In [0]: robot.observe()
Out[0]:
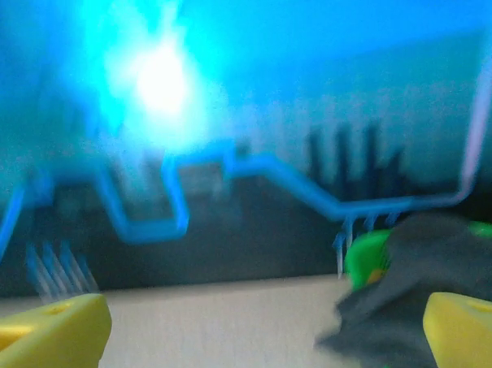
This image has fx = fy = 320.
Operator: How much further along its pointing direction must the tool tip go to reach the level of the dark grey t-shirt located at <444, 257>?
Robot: approx. 228 millimeters
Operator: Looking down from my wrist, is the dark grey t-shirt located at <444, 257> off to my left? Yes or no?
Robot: no
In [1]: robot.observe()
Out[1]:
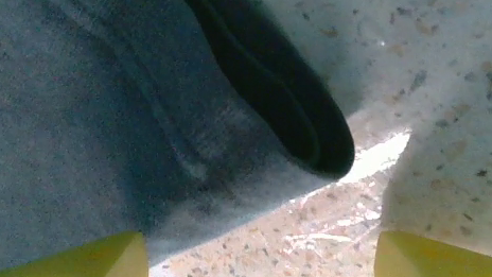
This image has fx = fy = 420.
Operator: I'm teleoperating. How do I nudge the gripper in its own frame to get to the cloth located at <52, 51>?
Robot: 49 millimeters left, 39 millimeters up, 24 millimeters forward
